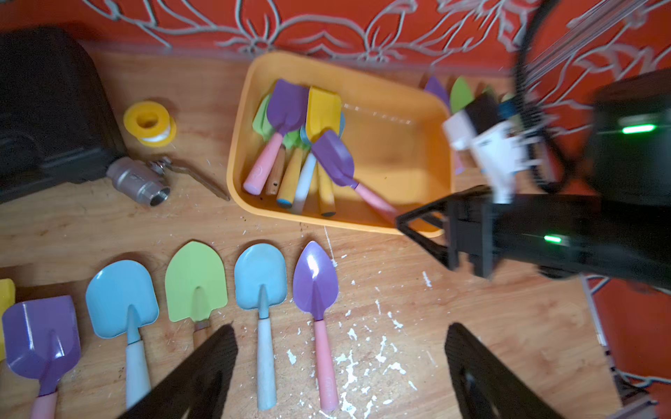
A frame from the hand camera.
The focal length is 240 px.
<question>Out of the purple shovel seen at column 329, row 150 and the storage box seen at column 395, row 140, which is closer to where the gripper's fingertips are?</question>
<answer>The purple shovel.</answer>
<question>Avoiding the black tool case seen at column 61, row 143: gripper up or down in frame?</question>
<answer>Down.</answer>
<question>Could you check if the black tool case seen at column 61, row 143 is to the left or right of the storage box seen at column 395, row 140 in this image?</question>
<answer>Left.</answer>
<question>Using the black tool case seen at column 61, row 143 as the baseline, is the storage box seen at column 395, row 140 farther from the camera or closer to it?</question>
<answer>Farther.</answer>
